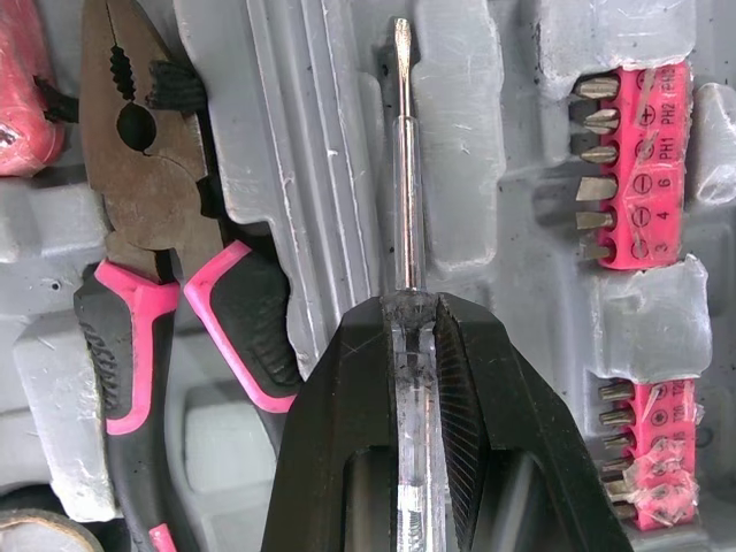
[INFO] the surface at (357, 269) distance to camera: 4 inches.
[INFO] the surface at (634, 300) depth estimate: 5 inches.
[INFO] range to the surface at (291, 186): 4 inches.
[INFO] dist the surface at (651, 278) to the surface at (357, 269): 3 inches.
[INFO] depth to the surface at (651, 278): 5 inches.
